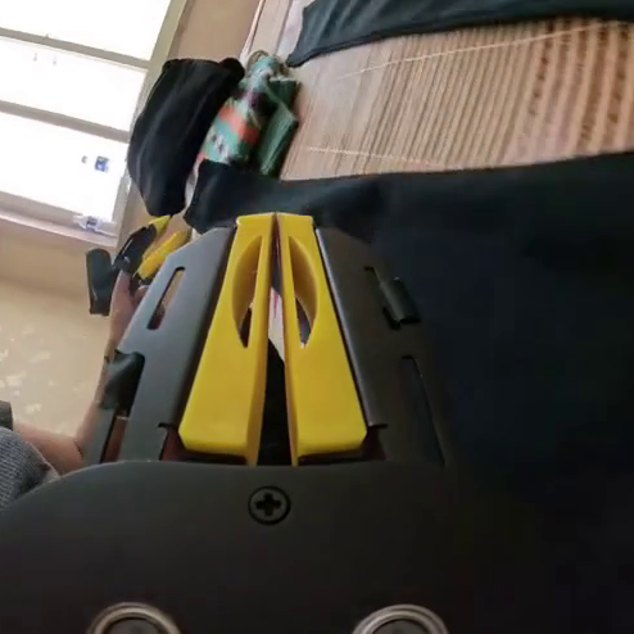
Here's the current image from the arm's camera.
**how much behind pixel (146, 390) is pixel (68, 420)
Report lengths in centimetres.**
92.8cm

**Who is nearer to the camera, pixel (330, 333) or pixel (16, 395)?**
pixel (330, 333)

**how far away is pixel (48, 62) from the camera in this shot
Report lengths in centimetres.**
105.4cm

